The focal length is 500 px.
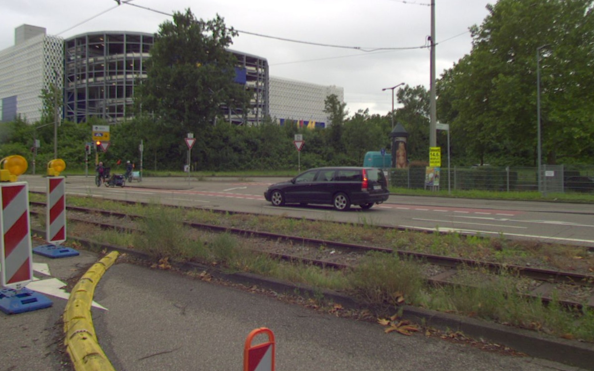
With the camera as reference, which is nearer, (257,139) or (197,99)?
(197,99)

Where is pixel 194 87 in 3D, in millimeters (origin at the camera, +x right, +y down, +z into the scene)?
(-12748, -11845, 60764)

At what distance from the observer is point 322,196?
1689 cm

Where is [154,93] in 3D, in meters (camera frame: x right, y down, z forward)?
(-19.42, -12.22, 66.47)

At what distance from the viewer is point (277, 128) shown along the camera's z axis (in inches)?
2613

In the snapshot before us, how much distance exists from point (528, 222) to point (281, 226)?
6.89m

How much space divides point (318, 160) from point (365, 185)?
5816 centimetres

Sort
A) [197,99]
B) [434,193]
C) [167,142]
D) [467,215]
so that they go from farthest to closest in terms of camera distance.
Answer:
1. [167,142]
2. [197,99]
3. [434,193]
4. [467,215]

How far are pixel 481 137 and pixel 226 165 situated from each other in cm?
3822

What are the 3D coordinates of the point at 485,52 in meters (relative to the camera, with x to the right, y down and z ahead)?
(14.99, -10.33, 39.50)

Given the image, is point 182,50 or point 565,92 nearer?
point 565,92

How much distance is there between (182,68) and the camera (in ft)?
208

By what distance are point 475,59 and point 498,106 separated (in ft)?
24.2

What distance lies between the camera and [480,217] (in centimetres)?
1514

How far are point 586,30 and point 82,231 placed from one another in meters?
37.8

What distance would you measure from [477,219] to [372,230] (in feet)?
15.2

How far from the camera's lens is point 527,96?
3442 centimetres

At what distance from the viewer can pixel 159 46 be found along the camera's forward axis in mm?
63718

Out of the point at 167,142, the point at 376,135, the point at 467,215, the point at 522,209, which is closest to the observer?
the point at 467,215

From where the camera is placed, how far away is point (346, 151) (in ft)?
255

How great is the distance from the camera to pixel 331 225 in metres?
12.1

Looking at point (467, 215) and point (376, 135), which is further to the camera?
point (376, 135)

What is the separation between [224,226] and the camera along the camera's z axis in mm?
12444
